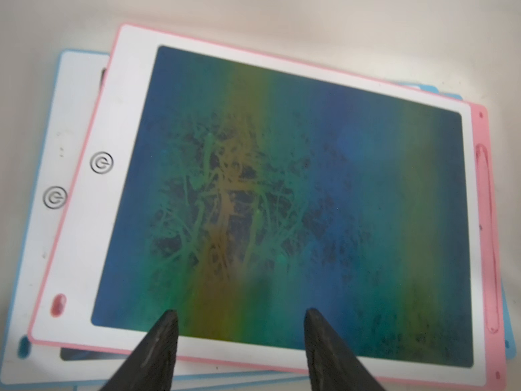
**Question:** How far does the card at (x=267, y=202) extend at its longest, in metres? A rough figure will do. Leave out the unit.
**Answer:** 0.27

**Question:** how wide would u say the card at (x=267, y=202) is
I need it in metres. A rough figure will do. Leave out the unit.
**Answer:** 0.18

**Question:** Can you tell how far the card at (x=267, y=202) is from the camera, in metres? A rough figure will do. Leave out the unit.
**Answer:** 0.14

